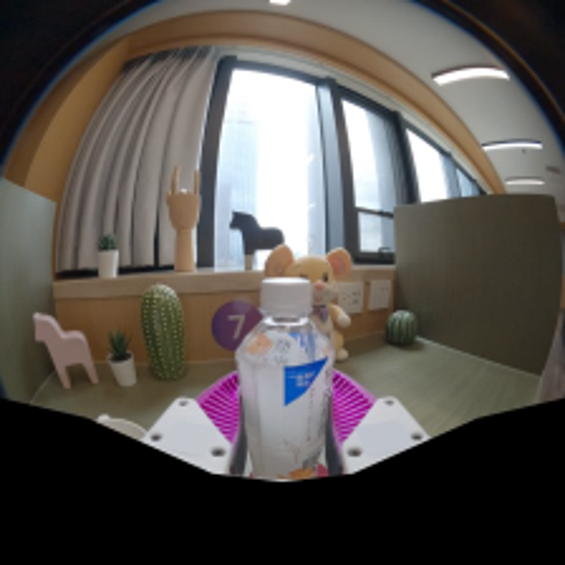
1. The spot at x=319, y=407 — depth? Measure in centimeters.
The spot at x=319, y=407 sits about 9.9 centimeters away.
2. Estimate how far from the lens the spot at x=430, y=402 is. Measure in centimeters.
About 26.3 centimeters.
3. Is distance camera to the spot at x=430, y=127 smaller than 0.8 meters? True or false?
False.
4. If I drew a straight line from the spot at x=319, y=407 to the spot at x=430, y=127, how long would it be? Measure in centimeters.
About 253.7 centimeters, straight-line.
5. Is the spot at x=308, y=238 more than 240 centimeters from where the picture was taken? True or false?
False.
